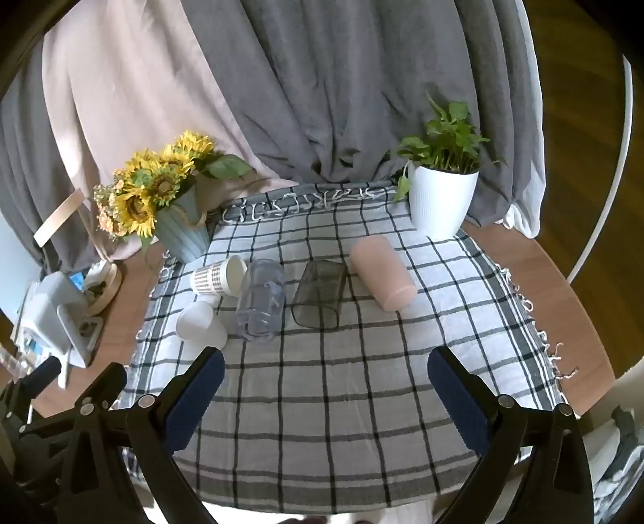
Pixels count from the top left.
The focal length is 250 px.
1. How far is point [435, 326] from me, looking through this camera (centimetres)? A rough figure will do. Number only.
33
2. Which is farther from the spot the photo was taken from, point [423, 125] or point [159, 176]?
point [423, 125]
3. Point [133, 244] to point [159, 176], how far (centimetres)? A rough figure will do. Number only.
42
4. Estimate depth: point [459, 134]. Use centimetres. A rough figure will do. Number only.
30
5. Which is more close to camera, point [133, 244] or point [122, 218]?
point [122, 218]
6. Camera-to-point [286, 317] range (centimetres)? A rough figure will do. Number only.
38
